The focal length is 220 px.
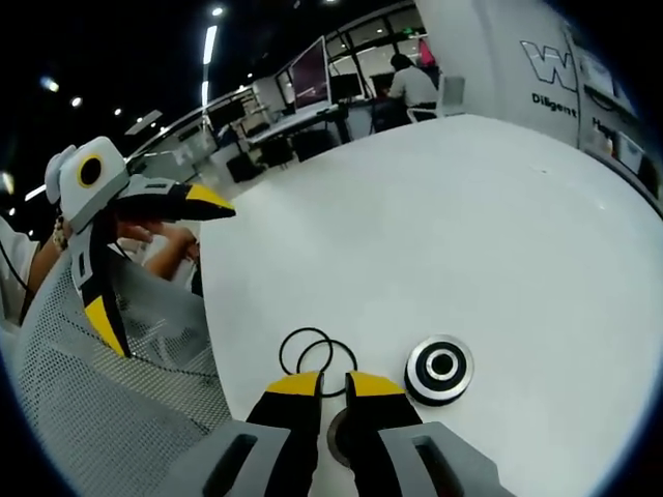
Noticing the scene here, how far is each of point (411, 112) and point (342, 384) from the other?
2024mm

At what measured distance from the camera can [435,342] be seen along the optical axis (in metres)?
0.118

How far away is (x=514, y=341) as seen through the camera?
112mm

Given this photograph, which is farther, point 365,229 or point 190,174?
point 190,174

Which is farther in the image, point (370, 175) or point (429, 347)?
point (370, 175)

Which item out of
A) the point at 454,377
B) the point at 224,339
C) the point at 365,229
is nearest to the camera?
the point at 454,377

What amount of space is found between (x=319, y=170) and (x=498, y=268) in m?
0.389

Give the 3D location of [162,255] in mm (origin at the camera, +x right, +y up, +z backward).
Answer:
(-561, 28, -551)

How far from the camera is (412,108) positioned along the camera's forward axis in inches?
57.23

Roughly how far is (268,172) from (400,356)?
368.4 centimetres

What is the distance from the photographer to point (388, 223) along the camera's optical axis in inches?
9.62

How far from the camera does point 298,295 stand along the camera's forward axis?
20.1 centimetres

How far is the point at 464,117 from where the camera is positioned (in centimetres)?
66.2

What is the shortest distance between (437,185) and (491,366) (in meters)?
0.256

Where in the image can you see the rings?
[316, 362]

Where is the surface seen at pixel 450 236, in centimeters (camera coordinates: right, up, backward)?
(12.0, 2.8, -20.4)

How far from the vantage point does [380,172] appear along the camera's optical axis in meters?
0.354

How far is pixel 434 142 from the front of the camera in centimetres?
43.5
